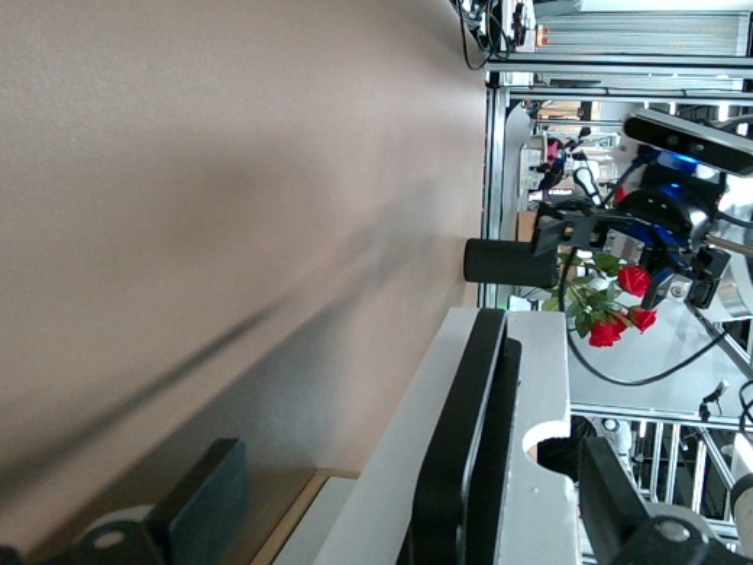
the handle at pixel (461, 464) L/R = right
